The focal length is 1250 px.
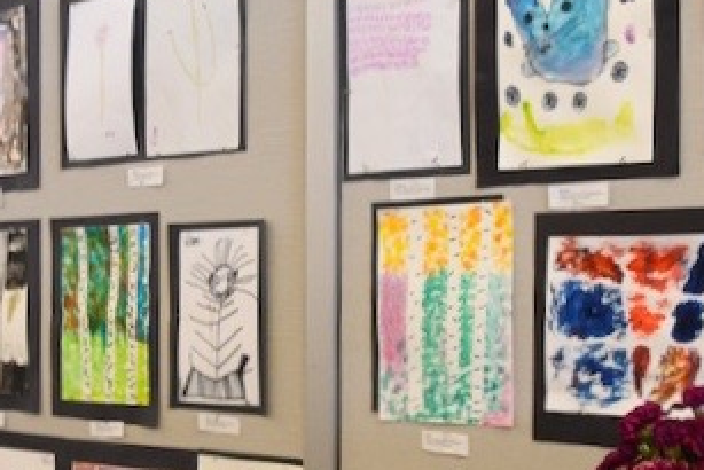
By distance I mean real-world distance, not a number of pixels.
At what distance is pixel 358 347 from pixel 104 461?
64cm

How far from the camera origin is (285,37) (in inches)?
84.0

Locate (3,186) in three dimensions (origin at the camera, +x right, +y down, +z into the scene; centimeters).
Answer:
(-72, -10, 255)

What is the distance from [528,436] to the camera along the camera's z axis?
1824 mm

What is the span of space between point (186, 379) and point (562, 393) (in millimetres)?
739

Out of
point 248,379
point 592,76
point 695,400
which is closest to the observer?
point 695,400

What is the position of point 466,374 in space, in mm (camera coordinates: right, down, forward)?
(172, 211, 1881)

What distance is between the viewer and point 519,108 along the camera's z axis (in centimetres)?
186

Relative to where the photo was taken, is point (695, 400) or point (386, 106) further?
point (386, 106)

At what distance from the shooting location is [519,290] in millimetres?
1846

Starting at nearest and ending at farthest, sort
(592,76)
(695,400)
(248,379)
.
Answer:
(695,400) < (592,76) < (248,379)

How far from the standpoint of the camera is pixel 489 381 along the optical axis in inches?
73.2

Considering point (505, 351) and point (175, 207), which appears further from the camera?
point (175, 207)

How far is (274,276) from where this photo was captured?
83.7 inches

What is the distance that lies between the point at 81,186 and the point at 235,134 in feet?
1.34

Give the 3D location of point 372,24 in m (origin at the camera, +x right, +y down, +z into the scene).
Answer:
(0.03, -0.33, 2.01)

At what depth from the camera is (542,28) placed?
1843 millimetres

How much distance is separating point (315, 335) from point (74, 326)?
1.97 ft

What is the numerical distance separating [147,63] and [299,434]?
0.75 meters

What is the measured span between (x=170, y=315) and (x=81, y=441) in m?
0.35

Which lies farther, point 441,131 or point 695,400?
point 441,131

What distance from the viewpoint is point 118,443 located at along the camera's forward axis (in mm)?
2323

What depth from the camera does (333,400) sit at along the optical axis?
2019 millimetres
